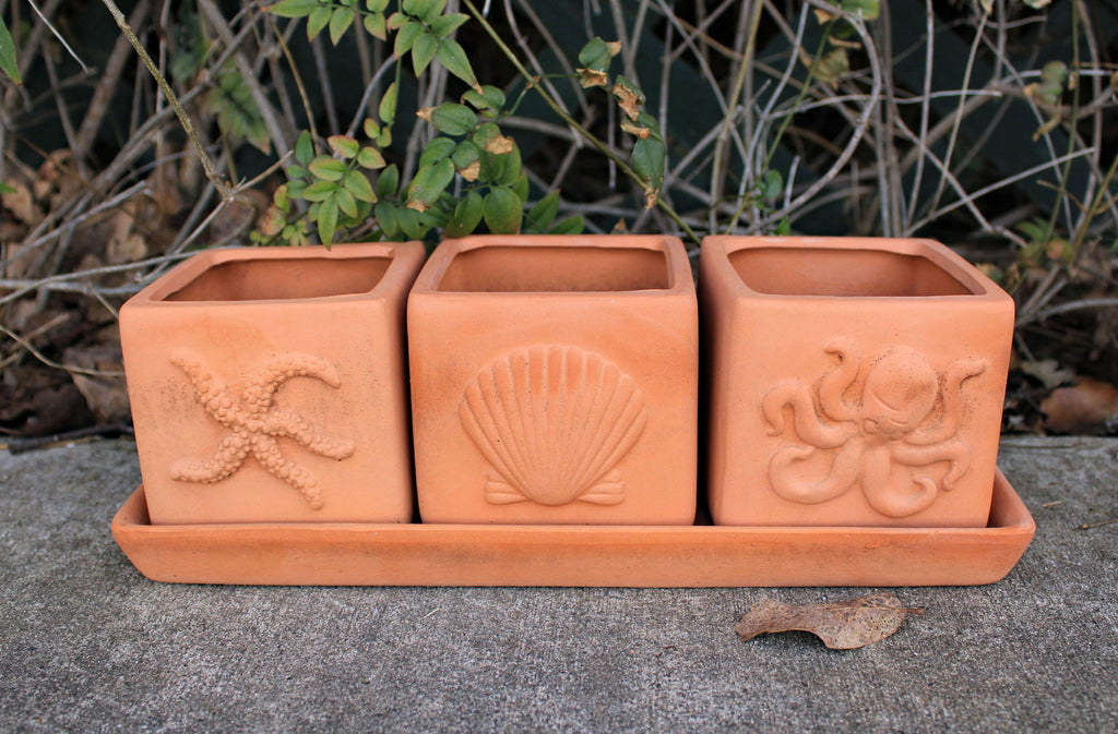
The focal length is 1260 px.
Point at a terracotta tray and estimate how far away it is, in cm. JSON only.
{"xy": [574, 552], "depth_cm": 45.1}
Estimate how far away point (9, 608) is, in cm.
45.3
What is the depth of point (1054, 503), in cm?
50.9
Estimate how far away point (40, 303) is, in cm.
63.3
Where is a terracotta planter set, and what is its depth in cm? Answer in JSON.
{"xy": [575, 417], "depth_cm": 43.7}
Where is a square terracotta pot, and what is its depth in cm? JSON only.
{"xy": [851, 382], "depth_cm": 43.2}
